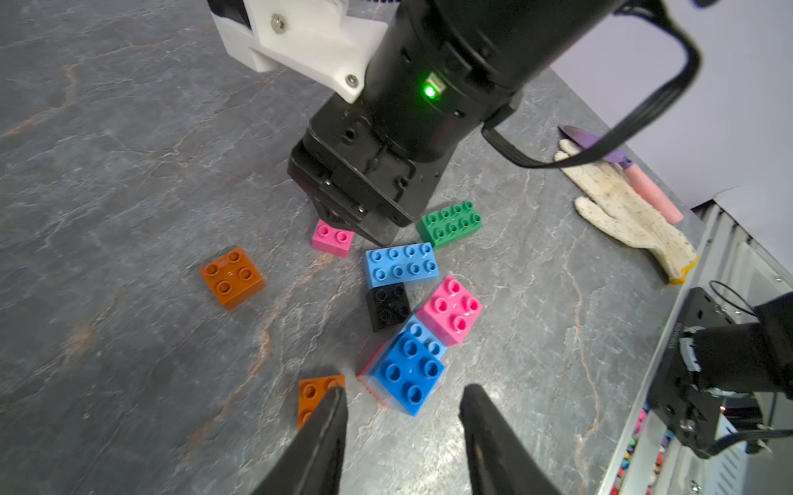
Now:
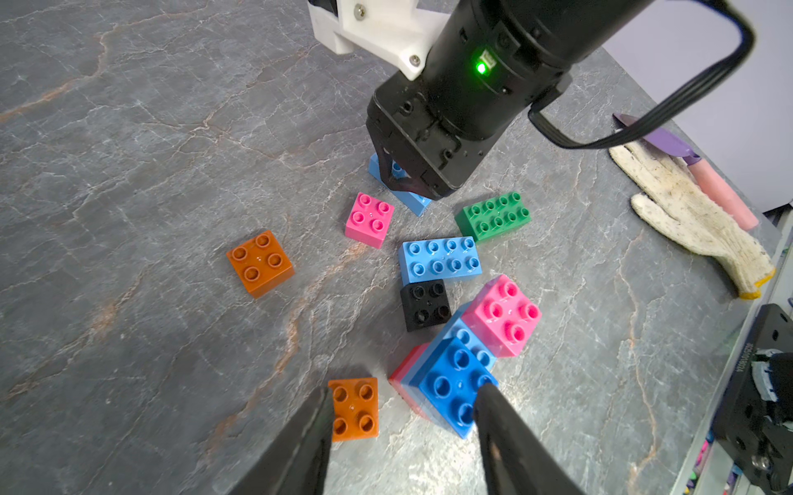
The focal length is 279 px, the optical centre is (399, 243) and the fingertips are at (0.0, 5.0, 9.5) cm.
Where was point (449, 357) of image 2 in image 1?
[400, 348]
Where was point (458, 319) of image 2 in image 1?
[412, 315]
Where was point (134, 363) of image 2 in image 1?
[111, 378]
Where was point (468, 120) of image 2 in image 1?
[420, 143]
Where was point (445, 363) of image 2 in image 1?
[397, 353]
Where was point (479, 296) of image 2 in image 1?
[430, 294]
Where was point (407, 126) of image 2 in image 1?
[353, 157]
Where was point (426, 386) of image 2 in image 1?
[380, 374]
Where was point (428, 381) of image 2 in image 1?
[381, 369]
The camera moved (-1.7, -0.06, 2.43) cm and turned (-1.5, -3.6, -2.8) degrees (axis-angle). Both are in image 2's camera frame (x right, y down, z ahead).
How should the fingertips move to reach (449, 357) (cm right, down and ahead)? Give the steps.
Match in image 1: (400, 348)
Lens distortion: small
Without the rotation = (400, 348) rotated by (1.5, 3.6, 2.8) degrees = (413, 340)
Parallax in x = 413 - 449 = -36 px
Pixels from centre = 413 - 399 = 14 px
Depth = (focal length * move right - pixels from centre * move ahead) / parallax = (279 * (-1.7) - 14 * 2.43) / (-36) = (-474.3 - 34.02) / (-36) = -508.32 / (-36) = 14.1 cm
Right of the camera ~ 2.5 cm
Down from the camera ~ 5.4 cm
From the fingertips = (right, down, depth) - fingertips = (2.5, 5.4, 14.1) - (0.0, 5.0, 9.5) = (2.5, 0.4, 4.6) cm
Between the fingers? no
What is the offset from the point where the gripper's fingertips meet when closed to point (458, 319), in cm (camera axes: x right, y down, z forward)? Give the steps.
Match in image 1: (412, 315)
Lens distortion: small
Without the rotation = (412, 315) rotated by (1.5, 3.6, 2.8) degrees = (426, 309)
Parallax in x = 426 - 458 = -32 px
Pixels from centre = 426 - 399 = 27 px
Depth = (focal length * move right - pixels from centre * move ahead) / parallax = (279 * (-1.7) - 27 * 2.43) / (-32) = (-474.3 - 65.61) / (-32) = -539.91 / (-32) = 16.9 cm
Right of the camera ~ 3.5 cm
Down from the camera ~ 4.3 cm
From the fingertips = (right, down, depth) - fingertips = (3.5, 4.3, 16.9) - (0.0, 5.0, 9.5) = (3.5, -0.7, 7.4) cm
Between the fingers? no
